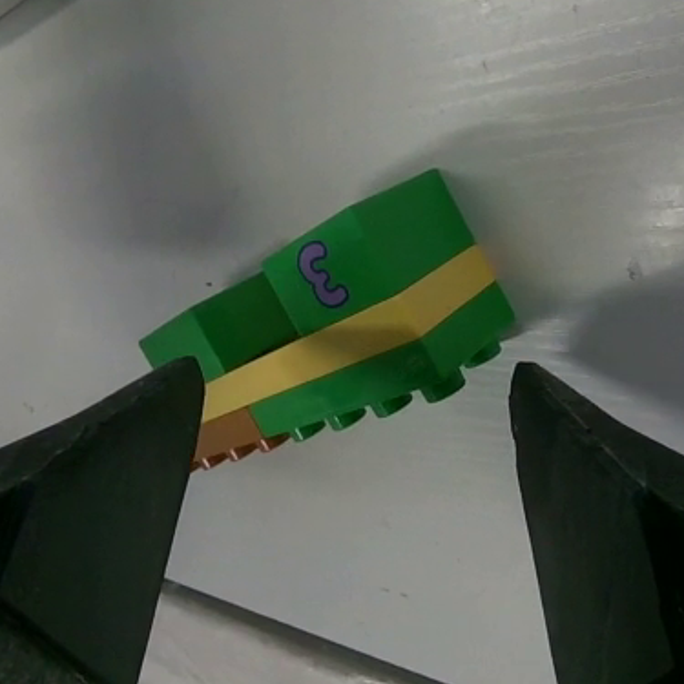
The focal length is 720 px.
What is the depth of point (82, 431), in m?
0.10
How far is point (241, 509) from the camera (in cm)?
26.6
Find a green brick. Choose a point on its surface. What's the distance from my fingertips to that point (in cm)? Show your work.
Where the fingertips would meet: at (354, 379), depth ≈ 14.9 cm
Green brick: at (398, 234), depth ≈ 14.5 cm
Ahead = object depth - fingertip depth = 14.5 - 14.9 = -0.4 cm
Right of the fingertips ≈ 0.9 cm
Down from the fingertips ≈ -3.0 cm
Straight-line distance = sqrt(ahead^2 + right^2 + down^2) = sqrt((-0.4)^2 + 0.9^2 + (-3.0)^2) = 3.2 cm
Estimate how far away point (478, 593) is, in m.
0.20
